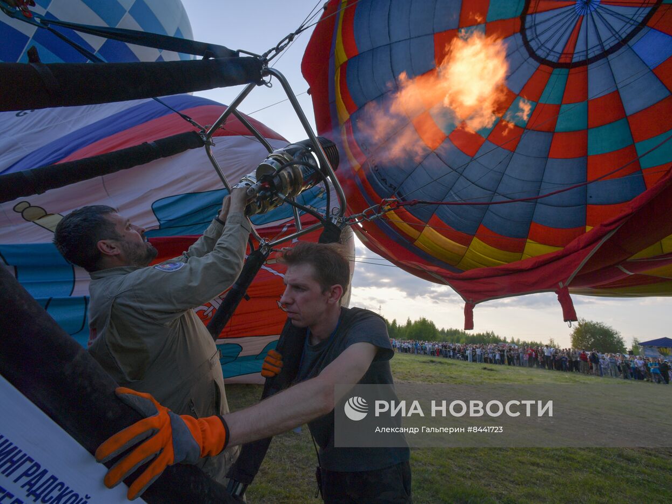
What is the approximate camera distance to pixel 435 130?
463 cm

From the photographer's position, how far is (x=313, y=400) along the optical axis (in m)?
1.04

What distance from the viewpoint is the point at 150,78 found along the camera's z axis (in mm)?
1260

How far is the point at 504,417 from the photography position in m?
5.46

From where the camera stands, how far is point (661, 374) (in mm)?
17678

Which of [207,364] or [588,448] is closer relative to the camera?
[207,364]

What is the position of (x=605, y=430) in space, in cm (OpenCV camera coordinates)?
(364, 241, 513)

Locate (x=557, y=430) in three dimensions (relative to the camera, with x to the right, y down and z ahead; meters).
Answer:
(2.89, 2.33, 4.95)

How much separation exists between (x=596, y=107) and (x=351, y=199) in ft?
9.99

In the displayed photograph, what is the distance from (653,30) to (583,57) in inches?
23.8

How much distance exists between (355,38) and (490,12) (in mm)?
1475

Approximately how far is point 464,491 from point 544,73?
175 inches

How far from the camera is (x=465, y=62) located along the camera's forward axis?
4.23m

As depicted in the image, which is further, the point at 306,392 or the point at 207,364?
the point at 207,364

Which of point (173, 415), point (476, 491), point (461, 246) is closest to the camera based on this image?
point (173, 415)

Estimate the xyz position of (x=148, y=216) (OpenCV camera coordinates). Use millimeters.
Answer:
(-1963, -368, 3940)

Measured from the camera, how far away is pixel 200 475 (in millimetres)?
867

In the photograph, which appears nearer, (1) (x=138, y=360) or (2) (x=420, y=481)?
(1) (x=138, y=360)

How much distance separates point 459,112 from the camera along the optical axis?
451 centimetres

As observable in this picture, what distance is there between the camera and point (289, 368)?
5.41 feet

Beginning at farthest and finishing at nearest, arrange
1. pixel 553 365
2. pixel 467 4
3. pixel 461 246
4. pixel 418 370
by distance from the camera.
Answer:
pixel 553 365, pixel 418 370, pixel 461 246, pixel 467 4

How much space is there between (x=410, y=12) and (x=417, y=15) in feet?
0.30

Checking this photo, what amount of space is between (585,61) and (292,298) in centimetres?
467
